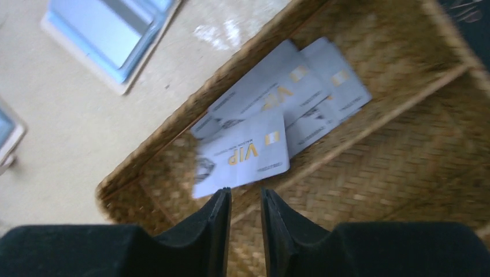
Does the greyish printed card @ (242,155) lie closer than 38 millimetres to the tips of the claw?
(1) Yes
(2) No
(2) No
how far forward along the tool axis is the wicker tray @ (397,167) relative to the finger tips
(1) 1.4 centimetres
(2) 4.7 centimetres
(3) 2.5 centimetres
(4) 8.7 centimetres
(2) 4.7 centimetres
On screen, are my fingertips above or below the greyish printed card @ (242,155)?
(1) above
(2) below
(2) below
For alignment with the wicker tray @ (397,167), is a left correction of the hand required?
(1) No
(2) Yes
(1) No
